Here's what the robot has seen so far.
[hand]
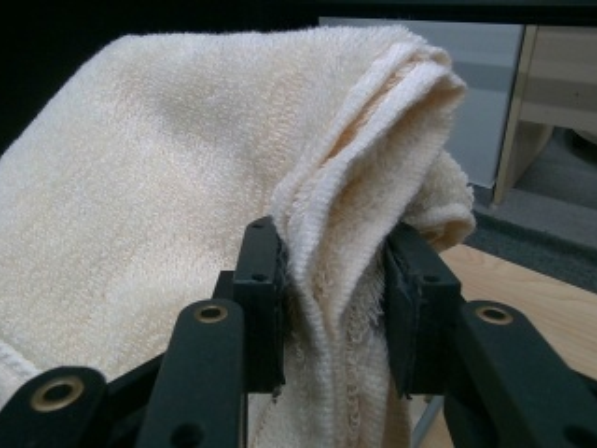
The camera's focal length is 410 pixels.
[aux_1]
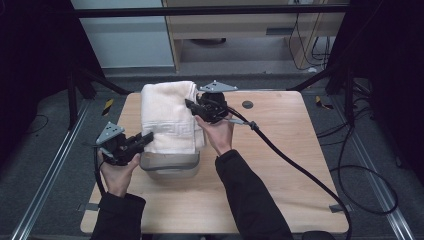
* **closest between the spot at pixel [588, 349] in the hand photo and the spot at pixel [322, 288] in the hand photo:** The spot at pixel [322, 288] in the hand photo
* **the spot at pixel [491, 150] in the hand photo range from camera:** 52 inches
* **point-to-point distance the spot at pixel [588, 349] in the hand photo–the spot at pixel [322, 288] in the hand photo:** 14 inches
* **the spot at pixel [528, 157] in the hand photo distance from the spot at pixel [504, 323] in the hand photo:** 67 inches
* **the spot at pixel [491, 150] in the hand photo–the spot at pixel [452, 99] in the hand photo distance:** 54 inches
